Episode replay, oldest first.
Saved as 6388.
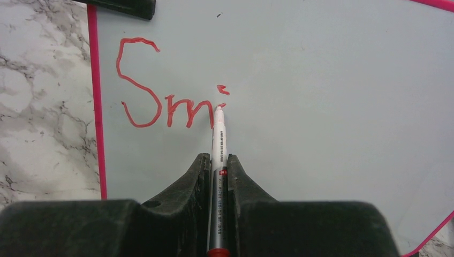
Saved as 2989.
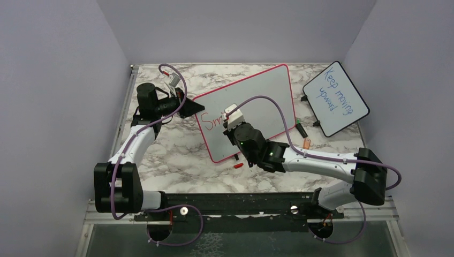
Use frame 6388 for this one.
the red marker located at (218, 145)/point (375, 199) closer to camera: The red marker located at (218, 145).
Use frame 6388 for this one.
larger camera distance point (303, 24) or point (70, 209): Point (303, 24).
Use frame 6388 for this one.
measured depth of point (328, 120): 21.2 centimetres.
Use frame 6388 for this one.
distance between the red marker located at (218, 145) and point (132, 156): 11.0 centimetres.
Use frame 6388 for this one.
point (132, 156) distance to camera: 22.1 centimetres.
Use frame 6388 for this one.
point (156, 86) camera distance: 18.9 centimetres.
